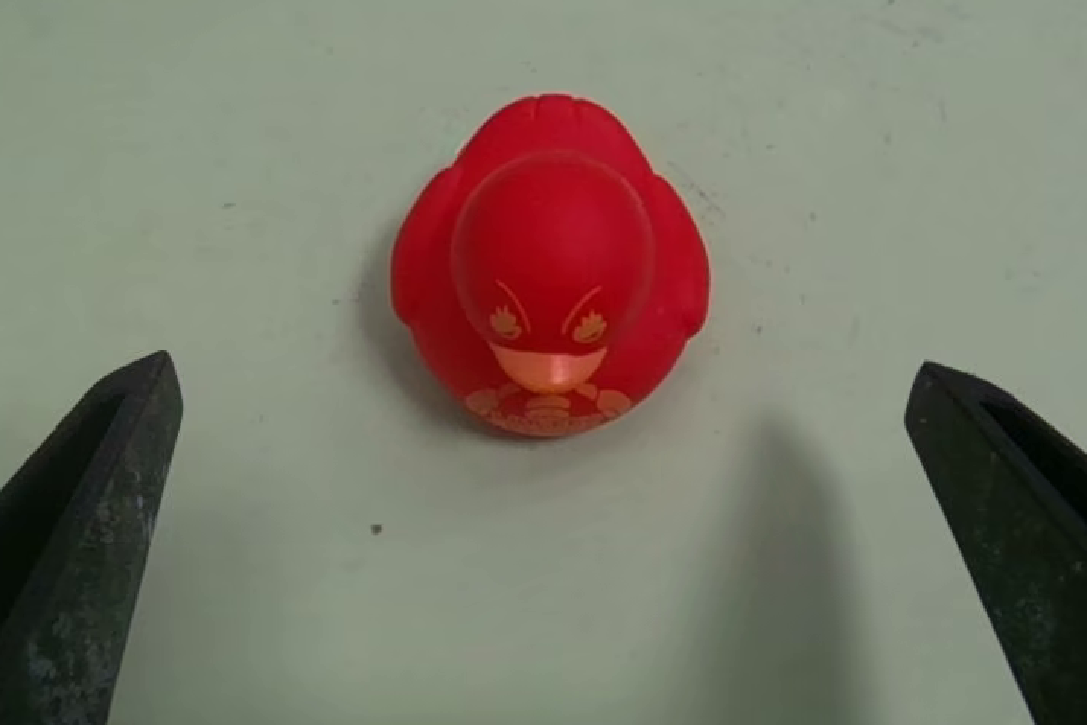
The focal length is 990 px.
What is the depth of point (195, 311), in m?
0.164
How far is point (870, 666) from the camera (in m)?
0.136
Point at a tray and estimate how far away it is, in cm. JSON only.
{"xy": [570, 687], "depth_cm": 13.7}
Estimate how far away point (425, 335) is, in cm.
14.2
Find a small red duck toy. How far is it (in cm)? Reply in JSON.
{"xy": [550, 261], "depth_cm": 11.7}
